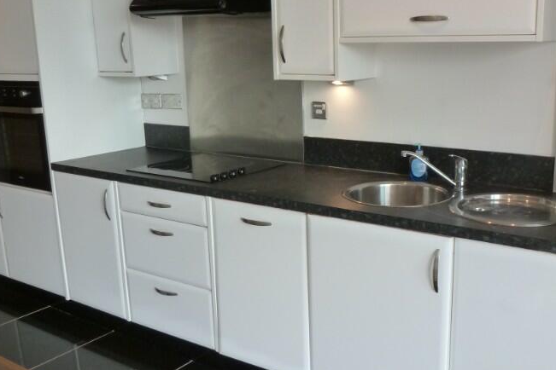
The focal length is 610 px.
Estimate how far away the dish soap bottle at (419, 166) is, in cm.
265.8
